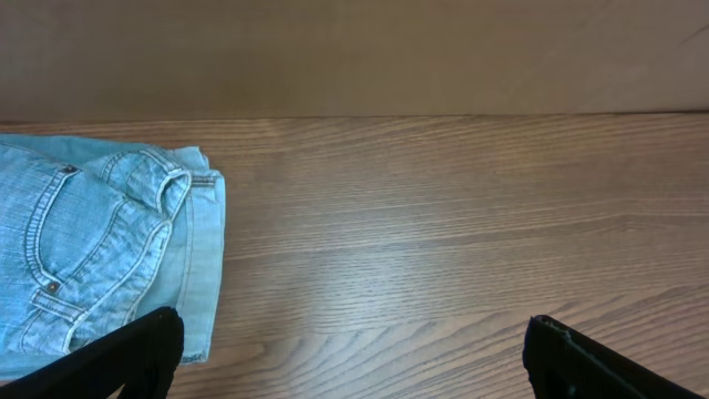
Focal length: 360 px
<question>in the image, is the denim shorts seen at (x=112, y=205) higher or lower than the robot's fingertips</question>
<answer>higher</answer>
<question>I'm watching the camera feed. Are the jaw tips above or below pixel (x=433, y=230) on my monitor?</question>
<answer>below</answer>
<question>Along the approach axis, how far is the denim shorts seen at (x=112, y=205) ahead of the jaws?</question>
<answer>about 217mm</answer>
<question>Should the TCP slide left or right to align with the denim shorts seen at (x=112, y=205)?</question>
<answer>left</answer>
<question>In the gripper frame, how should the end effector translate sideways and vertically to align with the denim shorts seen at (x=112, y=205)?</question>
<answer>left 220mm, then down 74mm</answer>
